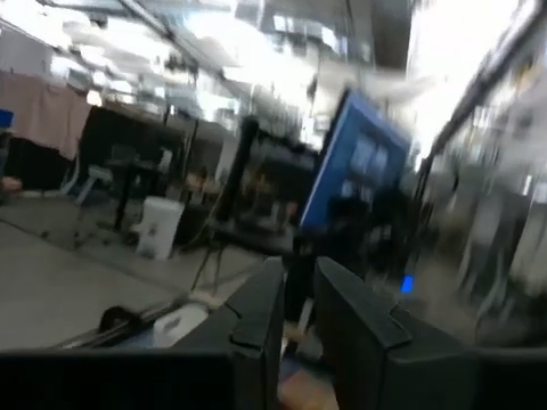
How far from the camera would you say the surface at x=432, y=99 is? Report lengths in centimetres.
Approximately 430.3 centimetres.
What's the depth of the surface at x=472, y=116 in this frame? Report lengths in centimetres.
It's 410.2 centimetres away.
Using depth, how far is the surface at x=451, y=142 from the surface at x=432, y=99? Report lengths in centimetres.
Roughly 54.9 centimetres in a straight line.
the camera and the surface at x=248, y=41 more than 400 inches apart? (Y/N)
N
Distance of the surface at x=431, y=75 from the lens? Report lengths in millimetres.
It's 4134 millimetres away.
